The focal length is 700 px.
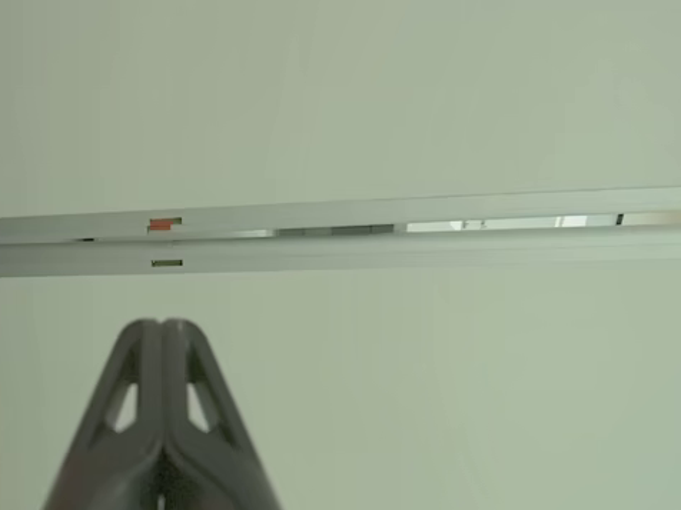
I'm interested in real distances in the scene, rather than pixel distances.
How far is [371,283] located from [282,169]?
6.86 inches

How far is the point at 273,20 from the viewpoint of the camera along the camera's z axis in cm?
68.1

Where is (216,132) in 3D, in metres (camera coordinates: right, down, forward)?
(-0.124, -0.127, 0.715)

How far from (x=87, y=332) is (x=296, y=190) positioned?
0.292 meters

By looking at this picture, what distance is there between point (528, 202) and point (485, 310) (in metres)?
0.135

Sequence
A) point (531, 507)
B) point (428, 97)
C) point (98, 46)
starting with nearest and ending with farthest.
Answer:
point (98, 46) → point (428, 97) → point (531, 507)

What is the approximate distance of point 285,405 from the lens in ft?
2.905

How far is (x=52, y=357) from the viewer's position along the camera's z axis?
791 mm

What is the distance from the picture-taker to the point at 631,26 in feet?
2.484

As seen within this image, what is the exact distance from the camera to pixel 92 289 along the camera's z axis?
76.3 centimetres

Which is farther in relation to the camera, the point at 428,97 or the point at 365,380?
the point at 365,380

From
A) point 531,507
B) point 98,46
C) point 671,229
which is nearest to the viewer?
point 98,46

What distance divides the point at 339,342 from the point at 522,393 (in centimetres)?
24.3

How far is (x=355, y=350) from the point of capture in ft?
2.851

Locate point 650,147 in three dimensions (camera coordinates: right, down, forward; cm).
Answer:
(30.0, -10.6, 82.0)

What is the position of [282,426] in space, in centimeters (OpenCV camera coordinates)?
(-7.2, 21.9, 89.9)

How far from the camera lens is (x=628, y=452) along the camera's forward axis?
3.347 feet

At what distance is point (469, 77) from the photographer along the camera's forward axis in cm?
74.7

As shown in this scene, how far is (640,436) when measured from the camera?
1.012m

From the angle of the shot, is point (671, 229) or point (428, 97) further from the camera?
point (671, 229)

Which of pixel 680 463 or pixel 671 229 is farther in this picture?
pixel 680 463

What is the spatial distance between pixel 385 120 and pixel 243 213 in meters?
0.169

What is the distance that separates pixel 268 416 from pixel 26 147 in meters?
0.446
